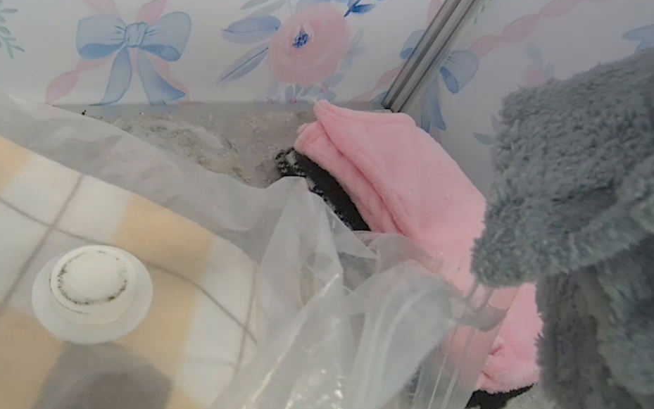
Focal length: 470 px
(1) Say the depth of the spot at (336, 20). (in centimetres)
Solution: It's about 70.4 centimetres away.
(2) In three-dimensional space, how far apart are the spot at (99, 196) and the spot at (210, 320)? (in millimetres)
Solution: It comes to 109 millimetres.
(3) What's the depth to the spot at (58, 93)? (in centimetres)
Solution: Close to 49.8 centimetres.
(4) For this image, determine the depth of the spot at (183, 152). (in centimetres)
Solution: 53.6 centimetres from the camera.
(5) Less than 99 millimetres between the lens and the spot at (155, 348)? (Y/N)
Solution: N
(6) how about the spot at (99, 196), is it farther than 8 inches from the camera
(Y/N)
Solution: Y
